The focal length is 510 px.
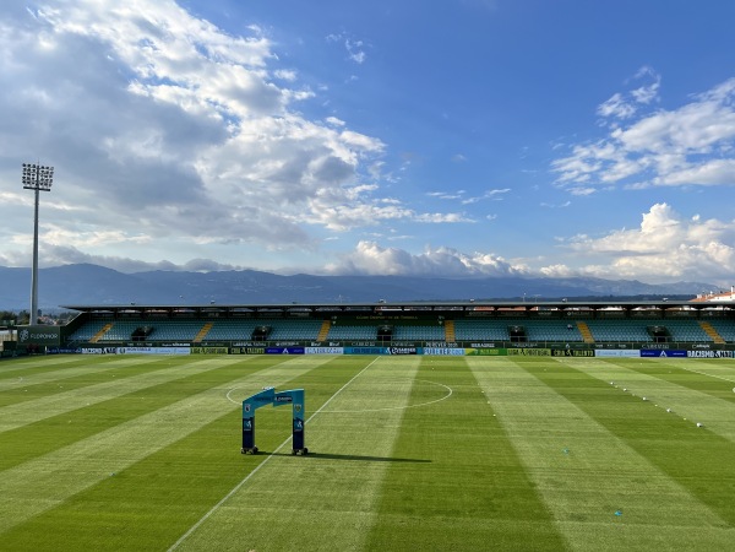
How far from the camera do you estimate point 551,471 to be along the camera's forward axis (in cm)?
1664

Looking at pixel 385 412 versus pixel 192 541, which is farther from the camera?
pixel 385 412

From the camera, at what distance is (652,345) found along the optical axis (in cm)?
5712

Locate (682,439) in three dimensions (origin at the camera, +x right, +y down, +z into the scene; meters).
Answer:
(12.70, 6.59, 20.58)

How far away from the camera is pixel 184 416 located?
25016mm

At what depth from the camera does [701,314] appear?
65250 millimetres

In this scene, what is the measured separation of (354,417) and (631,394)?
709 inches

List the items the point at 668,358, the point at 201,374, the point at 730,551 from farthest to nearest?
the point at 668,358, the point at 201,374, the point at 730,551

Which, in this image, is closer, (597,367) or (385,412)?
(385,412)

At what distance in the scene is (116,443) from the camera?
20.1m

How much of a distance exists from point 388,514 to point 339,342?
47.9 m

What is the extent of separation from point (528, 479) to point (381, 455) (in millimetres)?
5164

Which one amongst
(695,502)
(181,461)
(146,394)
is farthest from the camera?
(146,394)

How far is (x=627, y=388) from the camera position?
111ft

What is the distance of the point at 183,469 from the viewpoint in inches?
666

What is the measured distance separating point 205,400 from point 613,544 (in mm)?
23266

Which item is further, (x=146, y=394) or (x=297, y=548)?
(x=146, y=394)

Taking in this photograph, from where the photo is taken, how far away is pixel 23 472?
1669 centimetres

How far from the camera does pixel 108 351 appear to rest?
6128 cm

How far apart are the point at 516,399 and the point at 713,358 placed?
3705 cm

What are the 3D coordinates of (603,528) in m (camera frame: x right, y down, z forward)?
(5.78, 6.17, 12.52)

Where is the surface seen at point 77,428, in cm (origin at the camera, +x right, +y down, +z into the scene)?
(-1285, 676, 2266)

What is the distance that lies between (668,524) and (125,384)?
33591 millimetres
